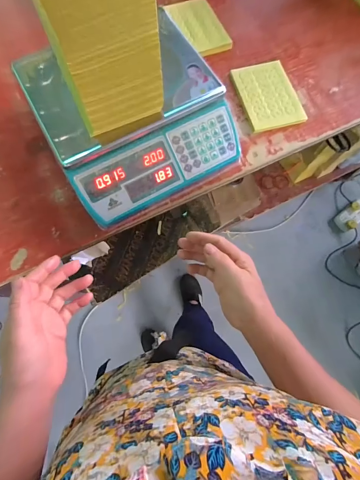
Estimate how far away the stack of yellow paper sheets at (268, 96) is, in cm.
56.9
